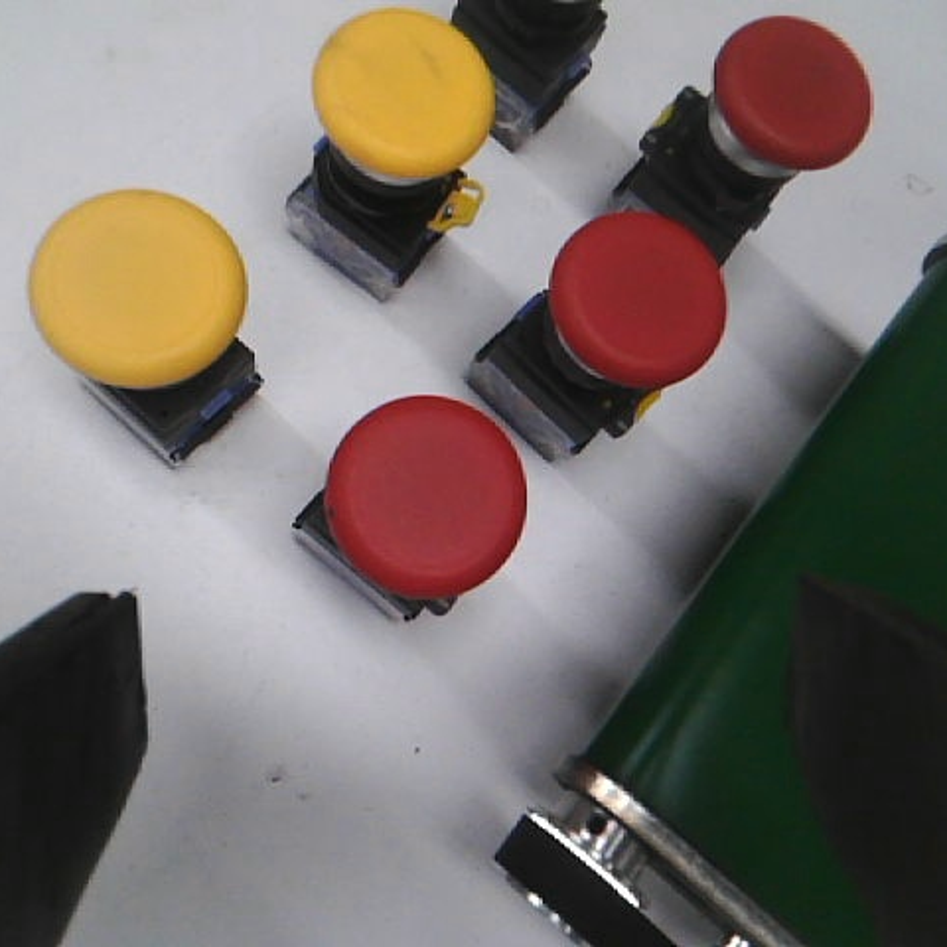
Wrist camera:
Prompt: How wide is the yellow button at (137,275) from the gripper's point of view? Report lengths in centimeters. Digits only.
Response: 3.8

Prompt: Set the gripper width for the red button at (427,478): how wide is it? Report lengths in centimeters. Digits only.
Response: 3.8

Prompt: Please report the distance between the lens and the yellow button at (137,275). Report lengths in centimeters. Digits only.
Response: 17.8

